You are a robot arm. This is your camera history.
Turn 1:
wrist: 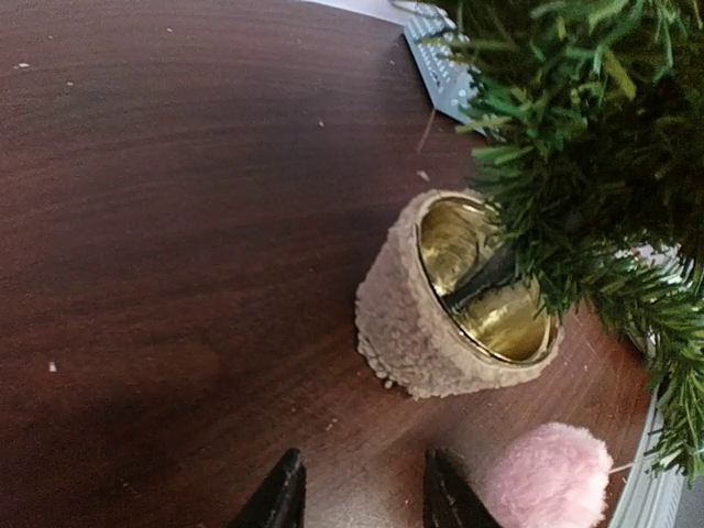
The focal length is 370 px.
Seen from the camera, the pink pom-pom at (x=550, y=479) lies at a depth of 14 centimeters.
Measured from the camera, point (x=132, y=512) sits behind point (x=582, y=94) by 3 centimeters.
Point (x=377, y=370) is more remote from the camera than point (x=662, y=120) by 13 centimeters.
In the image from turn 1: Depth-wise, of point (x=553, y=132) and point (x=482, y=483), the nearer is point (x=553, y=132).
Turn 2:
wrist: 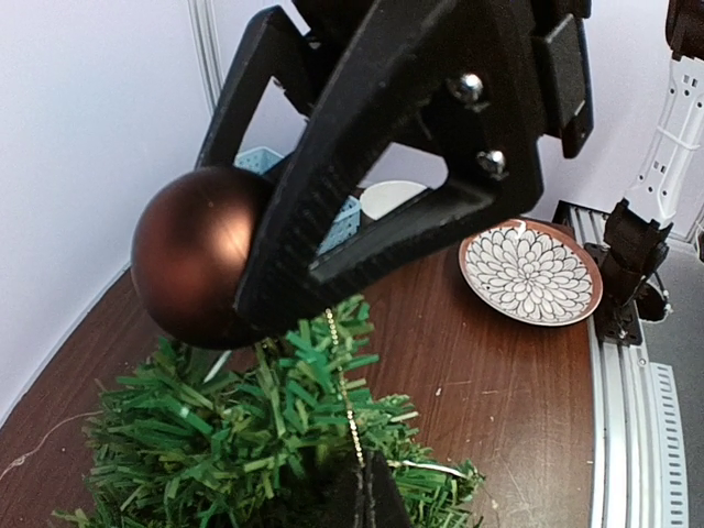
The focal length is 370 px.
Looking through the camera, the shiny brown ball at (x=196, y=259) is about 7 centimeters away.
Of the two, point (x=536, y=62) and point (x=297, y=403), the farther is point (x=297, y=403).
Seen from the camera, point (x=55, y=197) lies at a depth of 40 centimeters.
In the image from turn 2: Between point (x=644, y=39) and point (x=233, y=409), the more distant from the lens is point (x=644, y=39).
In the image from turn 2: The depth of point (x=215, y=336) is 8 centimeters.
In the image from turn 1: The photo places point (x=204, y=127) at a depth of 22 centimeters.
